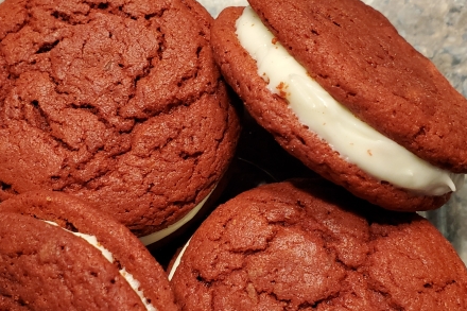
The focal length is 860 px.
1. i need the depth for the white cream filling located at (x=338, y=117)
around 17.3cm
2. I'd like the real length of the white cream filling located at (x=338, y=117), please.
around 5.3cm
